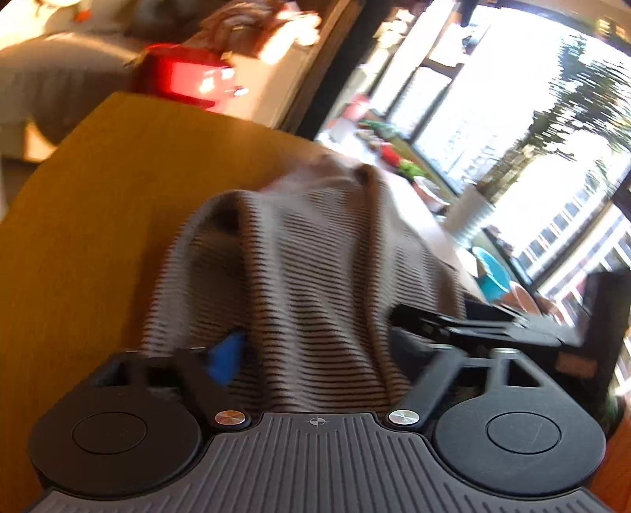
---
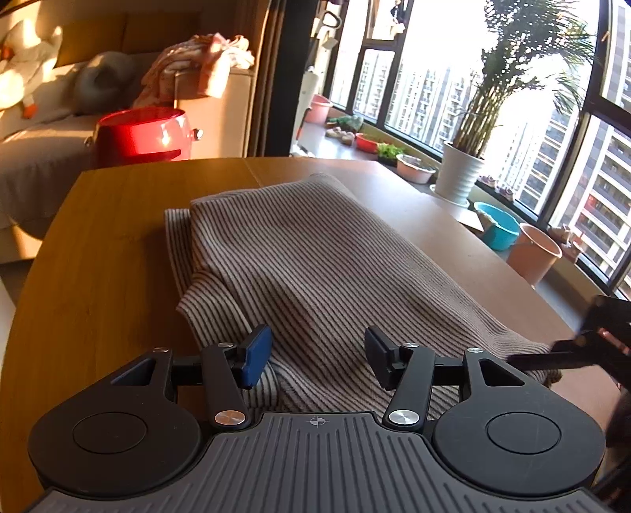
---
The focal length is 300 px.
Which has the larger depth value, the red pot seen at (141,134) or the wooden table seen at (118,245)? The red pot, it's more distant.
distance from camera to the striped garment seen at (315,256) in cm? Its depth is about 20.0 cm.
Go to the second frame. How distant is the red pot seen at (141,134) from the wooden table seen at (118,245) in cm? Straight line: 39.2 cm.
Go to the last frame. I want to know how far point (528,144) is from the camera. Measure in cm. Estimated at 152.5 cm.
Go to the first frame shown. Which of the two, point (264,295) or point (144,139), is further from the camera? It would be point (144,139).
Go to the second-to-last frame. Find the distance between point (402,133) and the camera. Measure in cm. It's about 303.7 cm away.
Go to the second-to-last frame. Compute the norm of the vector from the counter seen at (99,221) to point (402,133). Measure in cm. Roughly 339.3 cm.
